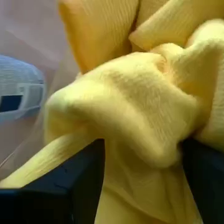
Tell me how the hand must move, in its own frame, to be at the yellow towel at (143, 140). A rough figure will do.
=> 3 mm left, 12 mm up and 15 mm back
